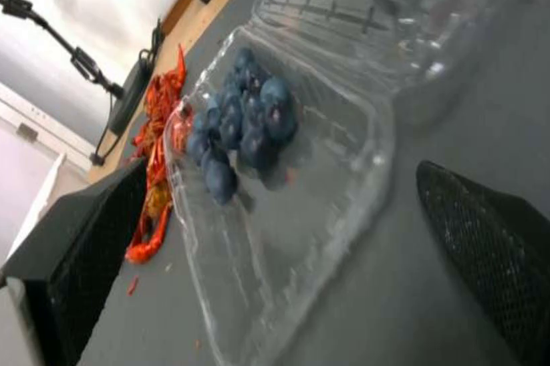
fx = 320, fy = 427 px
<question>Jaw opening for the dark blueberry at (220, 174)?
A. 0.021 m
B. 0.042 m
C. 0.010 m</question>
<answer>A.</answer>
